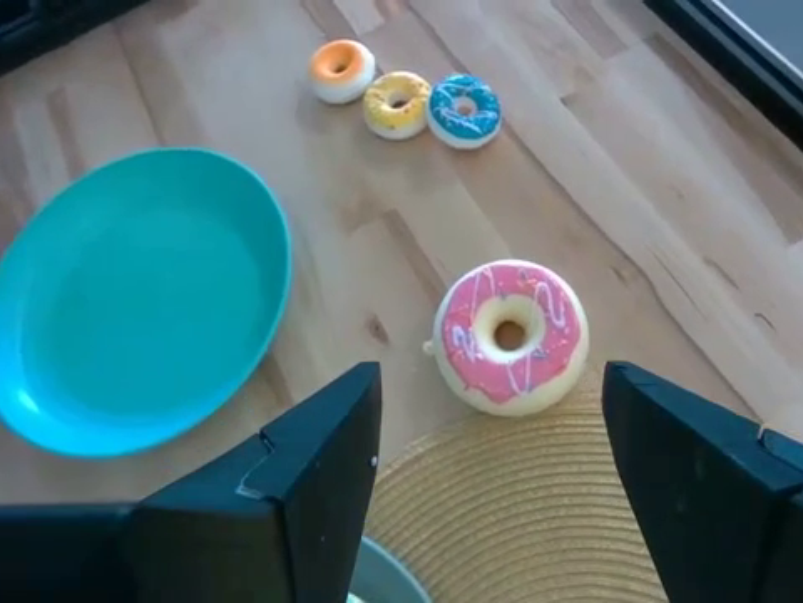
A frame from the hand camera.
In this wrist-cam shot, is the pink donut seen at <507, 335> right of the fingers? Yep.
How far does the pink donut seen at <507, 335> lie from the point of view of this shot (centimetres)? About 29.6 cm.
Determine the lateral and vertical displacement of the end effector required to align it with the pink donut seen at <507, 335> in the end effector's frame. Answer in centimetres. 1.8 cm right and 6.6 cm down.
